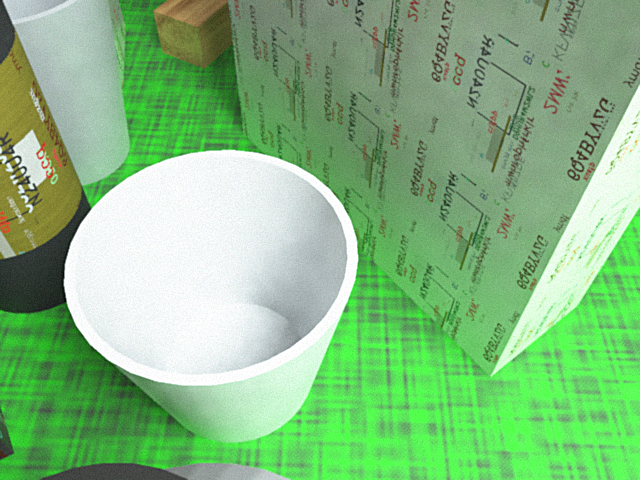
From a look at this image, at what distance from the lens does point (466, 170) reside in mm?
204

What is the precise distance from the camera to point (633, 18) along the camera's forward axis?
134mm

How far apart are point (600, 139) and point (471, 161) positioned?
0.162ft

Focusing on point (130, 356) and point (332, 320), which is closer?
point (332, 320)

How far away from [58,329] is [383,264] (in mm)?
146

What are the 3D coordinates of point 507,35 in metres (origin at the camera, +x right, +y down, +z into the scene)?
(0.049, -0.054, 0.163)

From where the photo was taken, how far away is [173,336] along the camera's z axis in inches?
10.26

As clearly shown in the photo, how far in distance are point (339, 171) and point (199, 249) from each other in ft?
0.24

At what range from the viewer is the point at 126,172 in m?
0.33

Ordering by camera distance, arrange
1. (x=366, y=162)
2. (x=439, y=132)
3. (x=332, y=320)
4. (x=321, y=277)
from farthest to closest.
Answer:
(x=366, y=162)
(x=321, y=277)
(x=439, y=132)
(x=332, y=320)

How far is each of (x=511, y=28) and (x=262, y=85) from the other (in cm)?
15.7

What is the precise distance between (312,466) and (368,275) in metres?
0.09

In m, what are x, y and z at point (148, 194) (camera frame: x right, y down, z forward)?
(-0.061, -0.016, 0.220)

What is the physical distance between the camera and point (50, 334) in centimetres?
26.8

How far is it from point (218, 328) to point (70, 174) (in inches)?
3.45

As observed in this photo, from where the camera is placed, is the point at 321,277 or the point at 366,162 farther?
the point at 366,162

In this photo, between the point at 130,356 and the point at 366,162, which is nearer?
the point at 130,356

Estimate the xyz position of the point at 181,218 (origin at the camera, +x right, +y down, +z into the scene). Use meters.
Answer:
(-0.052, -0.008, 0.235)

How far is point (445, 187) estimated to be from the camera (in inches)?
8.59

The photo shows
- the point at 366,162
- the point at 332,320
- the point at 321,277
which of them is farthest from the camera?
the point at 366,162

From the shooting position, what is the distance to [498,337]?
23.8 centimetres

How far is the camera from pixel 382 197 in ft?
0.84

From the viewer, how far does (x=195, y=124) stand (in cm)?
35.1
